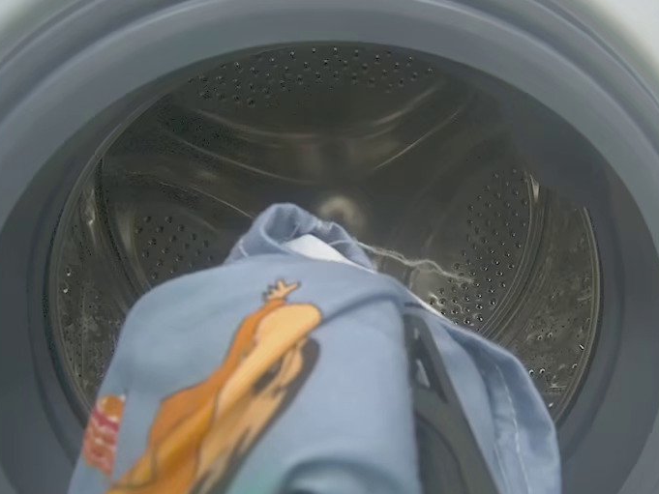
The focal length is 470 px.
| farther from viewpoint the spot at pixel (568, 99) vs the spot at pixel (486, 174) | the spot at pixel (486, 174) |
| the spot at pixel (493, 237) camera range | 514 millimetres |
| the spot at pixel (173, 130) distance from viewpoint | 498 millimetres |
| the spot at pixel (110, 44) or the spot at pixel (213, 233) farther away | the spot at pixel (213, 233) |
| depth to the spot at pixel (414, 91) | 460 millimetres |
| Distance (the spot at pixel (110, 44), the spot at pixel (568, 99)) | 149 millimetres |
